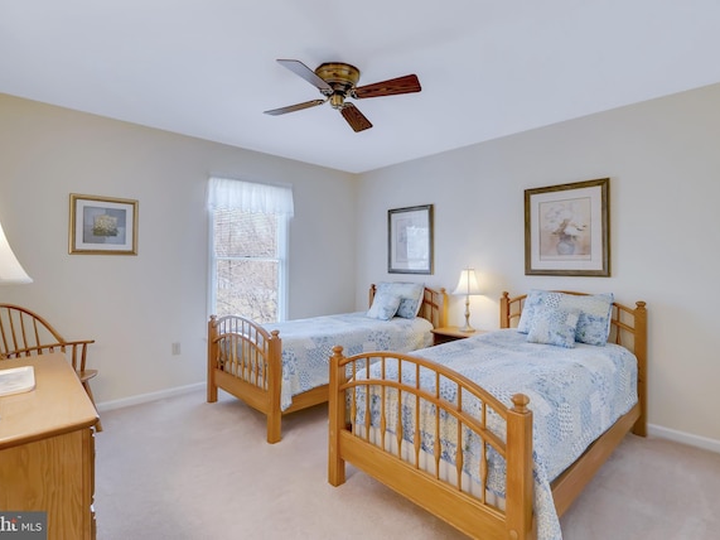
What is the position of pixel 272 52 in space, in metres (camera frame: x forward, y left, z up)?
(2.24, 0.52, 1.29)

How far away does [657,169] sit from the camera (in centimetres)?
281

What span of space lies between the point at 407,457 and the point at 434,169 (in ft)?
10.6

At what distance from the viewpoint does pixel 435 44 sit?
216cm

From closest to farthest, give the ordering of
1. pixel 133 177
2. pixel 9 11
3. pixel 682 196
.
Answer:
pixel 9 11 < pixel 682 196 < pixel 133 177

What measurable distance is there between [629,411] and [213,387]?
3.30m

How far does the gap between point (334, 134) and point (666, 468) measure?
141 inches

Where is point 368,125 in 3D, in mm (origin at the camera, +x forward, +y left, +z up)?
(2697, -63, 1035)

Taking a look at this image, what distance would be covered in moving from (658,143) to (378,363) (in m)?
2.68

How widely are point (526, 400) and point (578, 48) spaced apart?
2.05 meters

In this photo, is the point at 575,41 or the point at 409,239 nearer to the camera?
the point at 575,41

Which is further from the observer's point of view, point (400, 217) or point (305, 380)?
point (400, 217)

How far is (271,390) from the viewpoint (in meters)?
2.69

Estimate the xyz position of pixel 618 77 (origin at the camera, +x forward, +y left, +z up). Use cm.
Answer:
(251, -173, 129)

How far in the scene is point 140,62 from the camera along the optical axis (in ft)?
7.82

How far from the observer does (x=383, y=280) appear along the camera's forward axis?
15.8ft

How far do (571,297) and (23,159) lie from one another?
4.41m

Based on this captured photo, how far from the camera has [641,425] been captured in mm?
2830

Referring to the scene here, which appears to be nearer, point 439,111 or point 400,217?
point 439,111

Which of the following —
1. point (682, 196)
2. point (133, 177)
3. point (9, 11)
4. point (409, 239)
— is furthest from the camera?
point (409, 239)

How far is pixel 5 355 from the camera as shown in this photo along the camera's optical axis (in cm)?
250

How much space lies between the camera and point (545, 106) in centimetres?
296

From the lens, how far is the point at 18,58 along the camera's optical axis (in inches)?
92.7
